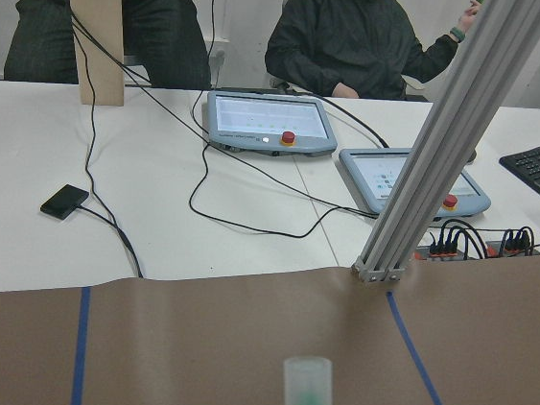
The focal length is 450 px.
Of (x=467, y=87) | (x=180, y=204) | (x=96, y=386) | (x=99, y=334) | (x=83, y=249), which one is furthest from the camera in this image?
(x=180, y=204)

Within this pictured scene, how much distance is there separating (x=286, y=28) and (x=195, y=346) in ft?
4.410

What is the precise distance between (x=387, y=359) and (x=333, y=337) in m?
0.072

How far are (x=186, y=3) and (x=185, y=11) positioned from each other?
0.028 metres

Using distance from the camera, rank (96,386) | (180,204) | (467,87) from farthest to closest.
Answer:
(180,204)
(96,386)
(467,87)

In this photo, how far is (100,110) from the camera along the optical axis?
1.025 metres

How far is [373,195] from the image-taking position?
0.930m

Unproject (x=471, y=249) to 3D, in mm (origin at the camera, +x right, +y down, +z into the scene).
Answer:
(393, 91, 861)

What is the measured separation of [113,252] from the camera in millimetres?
738

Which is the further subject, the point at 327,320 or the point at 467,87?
the point at 327,320

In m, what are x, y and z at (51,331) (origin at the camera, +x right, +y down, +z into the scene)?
(-0.246, 0.146, 0.504)

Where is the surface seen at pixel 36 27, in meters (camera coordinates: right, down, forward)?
(-0.587, -0.441, 1.130)

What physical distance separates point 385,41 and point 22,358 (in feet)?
5.171

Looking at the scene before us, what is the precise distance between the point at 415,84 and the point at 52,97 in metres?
1.383

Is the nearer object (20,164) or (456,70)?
(456,70)

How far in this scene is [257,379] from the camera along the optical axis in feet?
1.654

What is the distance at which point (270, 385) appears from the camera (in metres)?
0.502

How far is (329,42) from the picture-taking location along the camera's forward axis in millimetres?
1607

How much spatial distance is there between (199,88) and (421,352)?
92.9 cm

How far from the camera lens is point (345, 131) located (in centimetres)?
115.2

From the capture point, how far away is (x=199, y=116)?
3.548 ft

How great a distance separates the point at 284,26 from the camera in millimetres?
1602

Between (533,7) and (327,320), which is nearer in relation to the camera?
(533,7)
